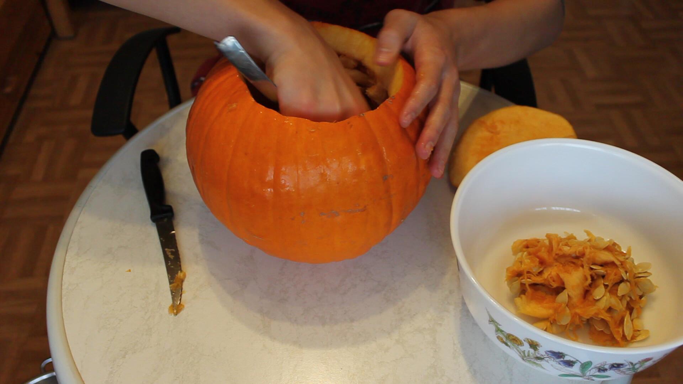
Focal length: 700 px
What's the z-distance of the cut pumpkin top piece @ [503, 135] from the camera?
Looks like 34.5 inches.
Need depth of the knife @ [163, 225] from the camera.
34.0 inches or so.
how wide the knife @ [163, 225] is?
0.8 inches
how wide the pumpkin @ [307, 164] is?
I'd estimate 10.2 inches.
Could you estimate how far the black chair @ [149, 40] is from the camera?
I'd say 39.7 inches.
